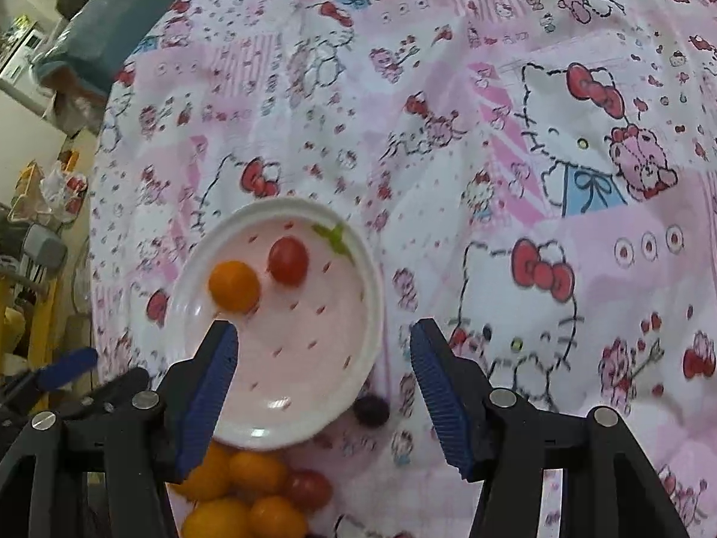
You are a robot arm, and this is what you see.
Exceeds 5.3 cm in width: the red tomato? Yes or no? no
